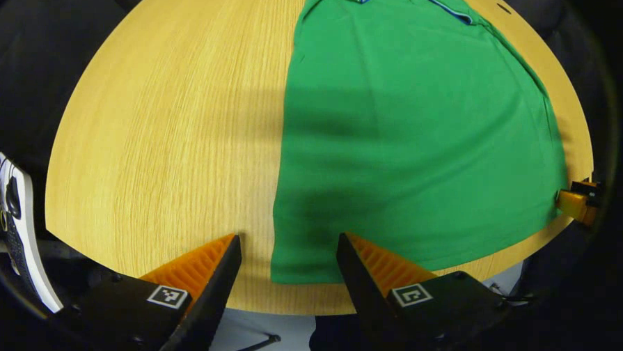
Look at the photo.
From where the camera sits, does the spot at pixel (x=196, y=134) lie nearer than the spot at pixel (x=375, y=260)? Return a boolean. False
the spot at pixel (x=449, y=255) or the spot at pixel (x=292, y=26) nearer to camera The spot at pixel (x=449, y=255) is closest.
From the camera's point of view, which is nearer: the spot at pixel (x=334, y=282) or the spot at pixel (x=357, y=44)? It's the spot at pixel (x=334, y=282).
